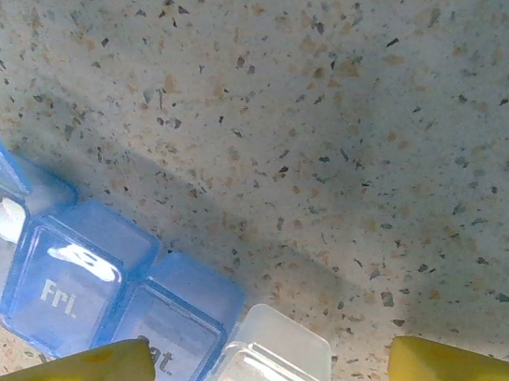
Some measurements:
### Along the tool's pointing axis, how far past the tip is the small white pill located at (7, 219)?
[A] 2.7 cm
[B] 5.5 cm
[A] 2.7 cm

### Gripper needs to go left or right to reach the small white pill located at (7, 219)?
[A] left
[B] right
[A] left

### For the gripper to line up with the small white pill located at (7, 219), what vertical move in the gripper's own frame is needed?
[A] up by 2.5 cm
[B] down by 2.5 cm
[A] up by 2.5 cm

